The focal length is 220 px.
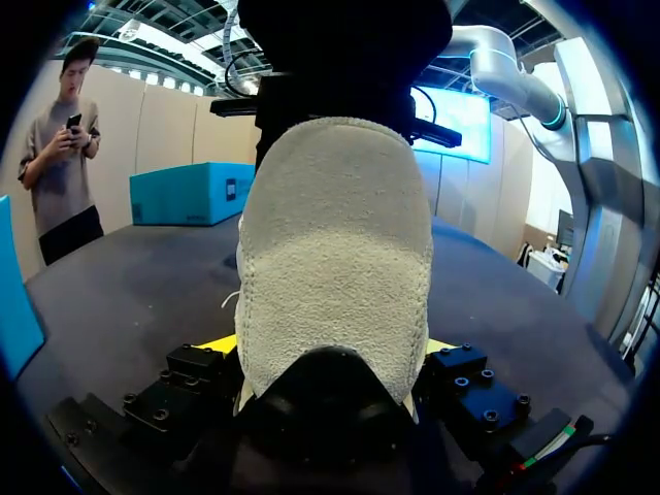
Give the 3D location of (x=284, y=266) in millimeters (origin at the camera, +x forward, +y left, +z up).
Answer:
(73, 15, -5)

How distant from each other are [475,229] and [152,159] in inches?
138.00

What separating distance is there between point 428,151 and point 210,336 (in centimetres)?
203.3

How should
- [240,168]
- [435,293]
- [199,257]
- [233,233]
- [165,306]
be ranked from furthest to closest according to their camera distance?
1. [240,168]
2. [233,233]
3. [199,257]
4. [435,293]
5. [165,306]

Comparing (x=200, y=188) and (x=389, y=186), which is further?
(x=200, y=188)

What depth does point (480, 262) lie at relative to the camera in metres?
0.317

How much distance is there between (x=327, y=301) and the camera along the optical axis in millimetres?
70

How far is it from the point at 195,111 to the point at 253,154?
978 mm

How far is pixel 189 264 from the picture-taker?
246 mm

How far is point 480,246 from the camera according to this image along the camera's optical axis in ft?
1.339

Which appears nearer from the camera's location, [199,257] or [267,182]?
[267,182]

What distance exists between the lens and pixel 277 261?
0.242ft

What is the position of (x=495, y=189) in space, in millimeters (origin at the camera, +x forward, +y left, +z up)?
(1802, -1835, 694)

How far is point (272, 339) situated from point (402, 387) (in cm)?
5.2

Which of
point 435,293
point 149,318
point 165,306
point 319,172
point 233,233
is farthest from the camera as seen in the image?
point 233,233

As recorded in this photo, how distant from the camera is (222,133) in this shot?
212.6cm

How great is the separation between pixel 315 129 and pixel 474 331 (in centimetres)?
19.4

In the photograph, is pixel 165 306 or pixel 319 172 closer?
pixel 319 172

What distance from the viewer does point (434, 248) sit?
37.4cm

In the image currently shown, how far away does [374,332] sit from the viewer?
0.226 ft

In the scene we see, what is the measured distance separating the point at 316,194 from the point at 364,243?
2.4cm

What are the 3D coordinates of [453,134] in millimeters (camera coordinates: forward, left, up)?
(92, -68, 65)

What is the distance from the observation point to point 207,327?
0.479ft
